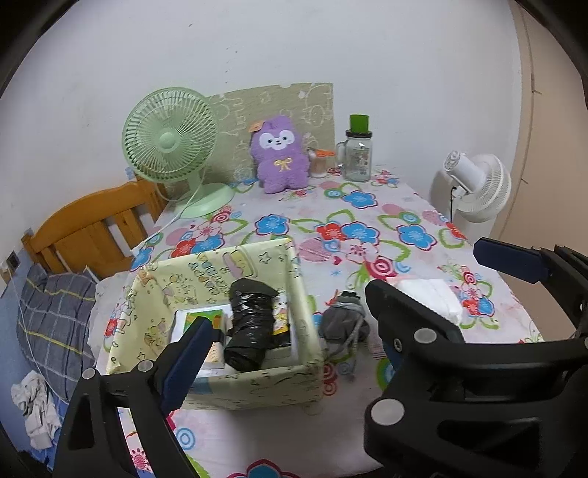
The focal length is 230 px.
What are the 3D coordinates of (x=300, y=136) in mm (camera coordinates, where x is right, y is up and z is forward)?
(12, 333, 563)

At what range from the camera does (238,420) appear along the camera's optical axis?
0.188 metres

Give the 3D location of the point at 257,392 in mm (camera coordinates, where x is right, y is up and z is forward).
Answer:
(-29, -103, 150)

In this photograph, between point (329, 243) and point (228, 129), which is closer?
point (329, 243)

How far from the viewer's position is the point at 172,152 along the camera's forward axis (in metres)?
0.374

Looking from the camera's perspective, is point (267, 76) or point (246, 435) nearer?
point (246, 435)

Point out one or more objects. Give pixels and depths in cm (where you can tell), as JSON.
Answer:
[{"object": "green lid", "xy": [359, 124], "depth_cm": 49.0}, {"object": "white tissue pack", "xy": [434, 294], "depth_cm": 25.5}, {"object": "black plastic-wrapped roll", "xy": [250, 324], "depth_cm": 20.8}, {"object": "white floor fan", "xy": [474, 188], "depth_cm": 60.2}, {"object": "green desk fan", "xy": [169, 143], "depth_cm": 35.6}, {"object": "wooden headboard", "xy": [92, 228]}]

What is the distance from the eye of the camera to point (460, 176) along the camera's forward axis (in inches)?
23.57

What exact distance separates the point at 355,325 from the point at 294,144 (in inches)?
19.18

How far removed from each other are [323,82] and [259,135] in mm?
256

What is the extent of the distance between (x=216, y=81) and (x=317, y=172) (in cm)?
40.5

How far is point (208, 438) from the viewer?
6.68 inches

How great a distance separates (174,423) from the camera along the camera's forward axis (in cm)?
17.8

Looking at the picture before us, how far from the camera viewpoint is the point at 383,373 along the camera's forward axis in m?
0.217

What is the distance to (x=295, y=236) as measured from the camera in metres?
0.419

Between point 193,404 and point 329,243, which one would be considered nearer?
point 193,404

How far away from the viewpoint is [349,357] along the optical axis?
23.8 centimetres

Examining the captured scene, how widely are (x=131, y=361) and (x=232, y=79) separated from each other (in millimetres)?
666
